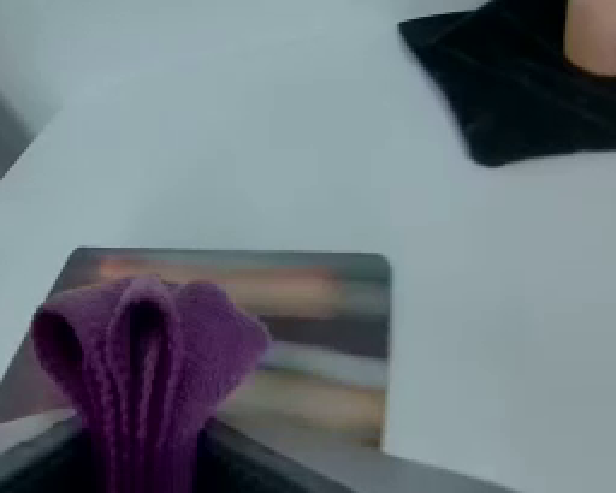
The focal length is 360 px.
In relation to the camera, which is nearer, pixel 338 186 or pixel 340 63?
pixel 338 186

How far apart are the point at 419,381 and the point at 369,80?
269 mm

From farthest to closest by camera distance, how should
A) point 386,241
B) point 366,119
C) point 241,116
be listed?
1. point 241,116
2. point 366,119
3. point 386,241

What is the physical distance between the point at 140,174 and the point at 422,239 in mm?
248

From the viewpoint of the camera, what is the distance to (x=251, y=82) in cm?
37.9

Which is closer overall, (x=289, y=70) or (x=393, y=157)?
(x=393, y=157)

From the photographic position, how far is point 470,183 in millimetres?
247

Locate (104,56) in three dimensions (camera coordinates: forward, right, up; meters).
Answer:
(0.430, -0.276, 0.285)

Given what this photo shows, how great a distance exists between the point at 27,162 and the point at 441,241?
50.8cm

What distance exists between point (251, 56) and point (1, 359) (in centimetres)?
43.0

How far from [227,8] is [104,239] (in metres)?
0.32

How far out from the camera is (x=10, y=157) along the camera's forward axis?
600mm

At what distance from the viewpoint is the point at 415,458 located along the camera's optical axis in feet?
0.51

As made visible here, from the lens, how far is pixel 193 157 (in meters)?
0.31

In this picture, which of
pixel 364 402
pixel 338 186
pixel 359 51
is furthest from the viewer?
pixel 359 51

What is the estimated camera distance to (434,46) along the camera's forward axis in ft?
1.06

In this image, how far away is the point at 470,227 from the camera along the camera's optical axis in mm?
227

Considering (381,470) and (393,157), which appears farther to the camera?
(393,157)

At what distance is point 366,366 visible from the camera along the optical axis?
180 mm

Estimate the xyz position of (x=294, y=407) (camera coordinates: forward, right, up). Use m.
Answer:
(0.172, -0.003, -0.076)

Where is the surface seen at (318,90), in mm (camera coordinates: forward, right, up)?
(345, 17, 148)

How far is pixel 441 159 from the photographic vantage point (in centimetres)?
26.3

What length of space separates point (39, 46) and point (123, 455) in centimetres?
60.8
